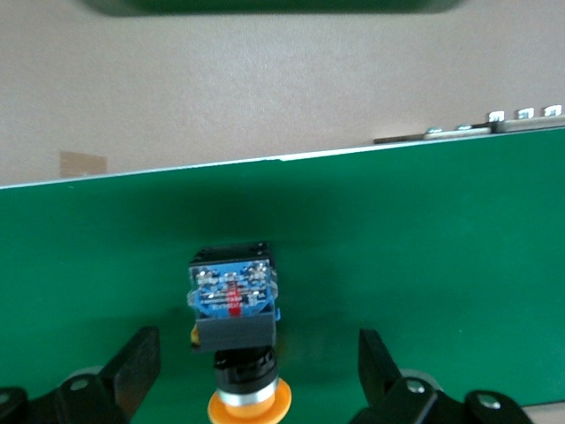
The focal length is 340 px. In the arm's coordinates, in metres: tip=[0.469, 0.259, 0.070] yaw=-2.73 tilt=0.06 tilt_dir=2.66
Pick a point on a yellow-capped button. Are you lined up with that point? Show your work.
Yellow-capped button: at (235, 322)
Going straight down, the gripper lands at: (262, 337)
Gap right in the picture: about -0.010 m
Gap up in the picture: about 0.021 m
Picture right, in the arm's axes = (cos(yaw), sin(yaw)) = (cos(-2.73), sin(-2.73)) = (-0.916, -0.400)
Picture up, in the arm's axes = (-sin(yaw), cos(yaw)) = (0.400, -0.916)
Move = gap right * picture right + gap up * picture up = -0.010 * (-0.916, -0.400) + 0.021 * (0.400, -0.916) = (0.018, -0.015) m
Target = tip + move = (0.469, 0.259) + (0.018, -0.015) = (0.487, 0.244) m
Distance to move = sqrt(0.018^2 + (-0.015)^2) = 0.023 m
Lined up (within 0.02 m)? 0.023 >= 0.02, so no
